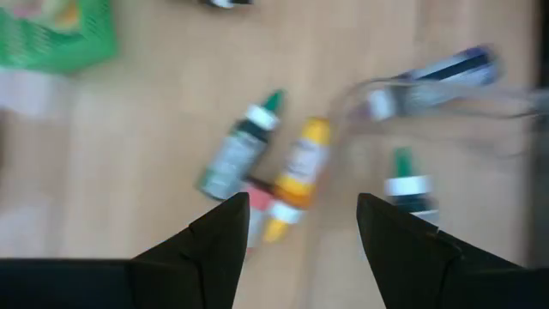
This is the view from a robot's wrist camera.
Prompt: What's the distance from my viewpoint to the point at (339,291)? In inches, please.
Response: 10.3 in

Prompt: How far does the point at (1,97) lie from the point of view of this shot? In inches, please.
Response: 14.0 in

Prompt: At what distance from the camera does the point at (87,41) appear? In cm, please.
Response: 27.9 cm

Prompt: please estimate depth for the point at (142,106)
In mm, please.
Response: 316 mm

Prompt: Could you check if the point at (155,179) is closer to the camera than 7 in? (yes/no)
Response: no

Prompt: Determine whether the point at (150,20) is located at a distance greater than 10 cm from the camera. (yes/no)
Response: yes

